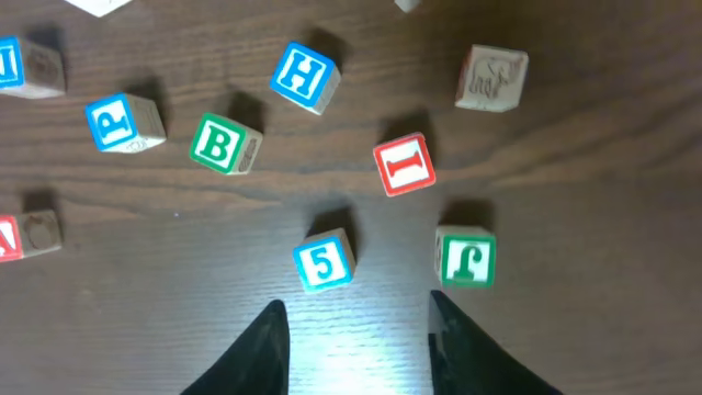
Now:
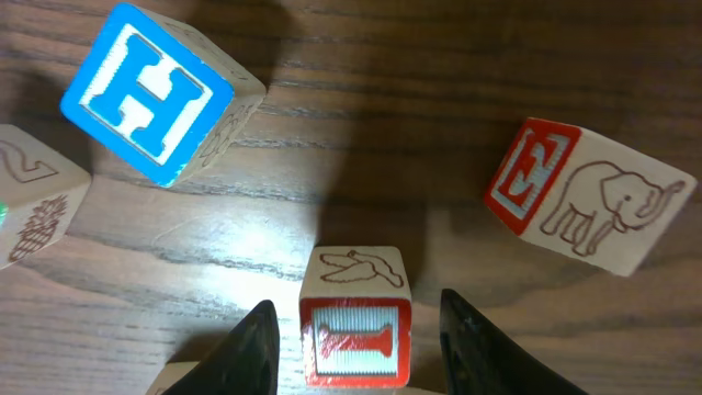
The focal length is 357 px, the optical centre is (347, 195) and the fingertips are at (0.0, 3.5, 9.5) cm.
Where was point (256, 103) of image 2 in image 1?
[338, 81]
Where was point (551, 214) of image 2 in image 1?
[471, 82]
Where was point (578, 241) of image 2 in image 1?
[488, 92]
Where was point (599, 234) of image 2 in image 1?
[496, 87]
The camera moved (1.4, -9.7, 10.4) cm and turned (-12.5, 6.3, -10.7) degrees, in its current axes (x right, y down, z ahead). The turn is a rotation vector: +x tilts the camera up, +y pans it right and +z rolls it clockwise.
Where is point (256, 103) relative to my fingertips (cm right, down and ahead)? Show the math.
Same point in image 1: (338, 81)
Lens distortion: small
With the camera's turn undone = (338, 81) rotated by (12.5, -6.3, 10.7) degrees = (327, -17)
Parallax in y = -17 - 103 = -120 px
Pixels from centre = -17 - 195 = -212 px
Depth = (focal length × move down - pixels from centre × move ahead) / parallax = (357 × (-9.7) - (-212) × 10.4) / (-120) = (-3462.9 - (-2204.8)) / (-120) = -1258.1 / (-120) = 10.5 cm
Right of the camera = (x - centre x) × depth / focal length = (256 - 347) × 10.5 / 357 = -2.7 cm
Down from the camera = (y - centre y) × depth / focal length = (103 - 195) × 10.5 / 357 = -2.7 cm
Offset = (right, down, depth) - fingertips = (-2.7, -2.7, 10.5) - (0.0, 3.5, 9.5) = (-2.7, -6.2, 1.0) cm
Between the fingers? no
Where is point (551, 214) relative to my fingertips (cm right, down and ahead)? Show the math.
Same point in image 1: (471, 82)
Lens distortion: small
With the camera's turn undone = (471, 82) rotated by (12.5, -6.3, 10.7) degrees = (465, 19)
Parallax in y = 19 - 214 = -195 px
Pixels from centre = 19 - 195 = -176 px
Depth = (focal length × move down - pixels from centre × move ahead) / parallax = (357 × (-9.7) - (-176) × 10.4) / (-195) = (-3462.9 - (-1830.4)) / (-195) = -1632.5 / (-195) = 8.4 cm
Right of the camera = (x - centre x) × depth / focal length = (551 - 347) × 8.4 / 357 = 4.8 cm
Down from the camera = (y - centre y) × depth / focal length = (214 - 195) × 8.4 / 357 = 0.4 cm
Offset = (right, down, depth) - fingertips = (4.8, 0.4, 8.4) - (0.0, 3.5, 9.5) = (4.8, -3.1, -1.1) cm
Between the fingers? no
